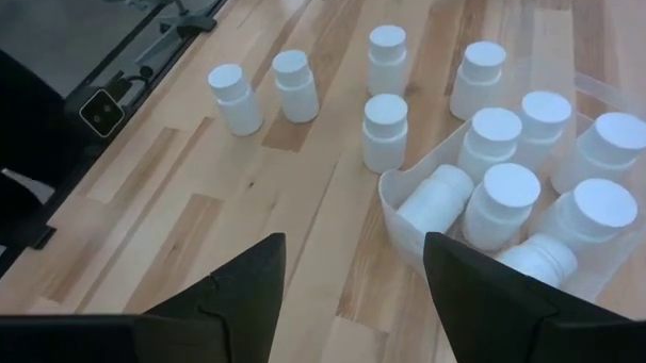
- viewer distance to the surface at column 556, row 253: 23.4cm
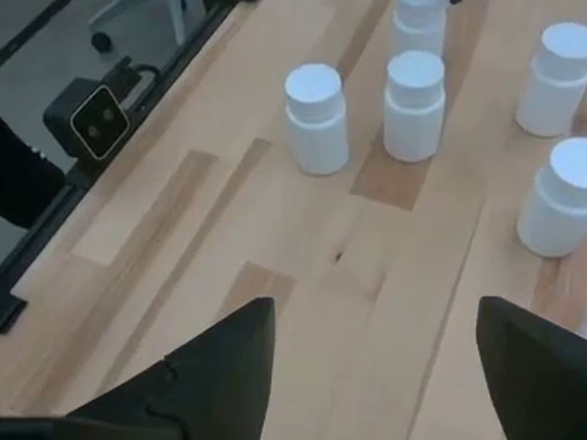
- viewer distance to the surface at column 117, row 216: 37.3cm
